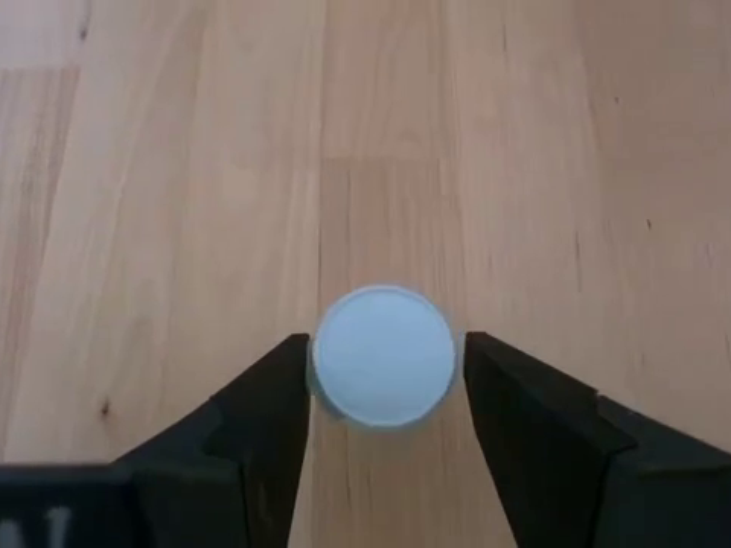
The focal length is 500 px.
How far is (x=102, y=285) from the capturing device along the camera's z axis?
160 millimetres

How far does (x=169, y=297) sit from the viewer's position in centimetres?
15.8

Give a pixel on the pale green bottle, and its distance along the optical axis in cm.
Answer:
[383, 355], 9.1 cm

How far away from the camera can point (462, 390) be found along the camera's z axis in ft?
0.485

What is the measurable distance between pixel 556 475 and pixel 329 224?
4.36 inches

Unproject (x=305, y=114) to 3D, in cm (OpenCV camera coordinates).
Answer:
(-2.2, -5.7, 17.7)

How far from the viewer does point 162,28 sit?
0.191 meters

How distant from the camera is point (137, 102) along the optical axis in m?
0.181

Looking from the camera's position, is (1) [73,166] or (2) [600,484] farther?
(1) [73,166]

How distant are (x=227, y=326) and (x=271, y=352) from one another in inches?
2.52

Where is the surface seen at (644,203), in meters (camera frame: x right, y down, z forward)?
(0.092, -0.023, 0.164)

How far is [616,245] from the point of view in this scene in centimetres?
16.0

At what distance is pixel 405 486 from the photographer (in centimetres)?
14.1

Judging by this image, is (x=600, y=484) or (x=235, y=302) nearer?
(x=600, y=484)

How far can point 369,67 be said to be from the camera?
0.183m

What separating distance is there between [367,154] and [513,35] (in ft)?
0.242

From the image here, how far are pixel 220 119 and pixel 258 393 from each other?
0.131 m
